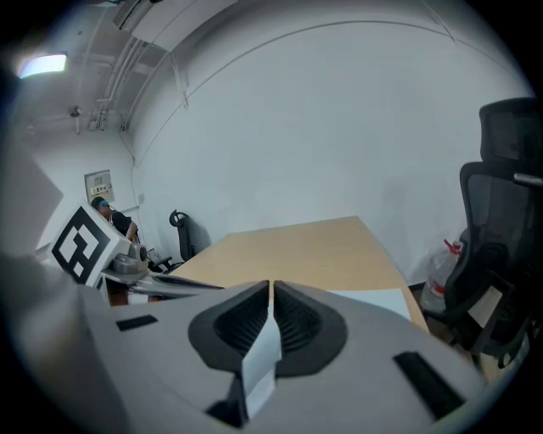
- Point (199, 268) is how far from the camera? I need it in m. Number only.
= 0.597
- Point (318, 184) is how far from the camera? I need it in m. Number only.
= 0.728
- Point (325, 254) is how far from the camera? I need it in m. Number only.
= 0.458
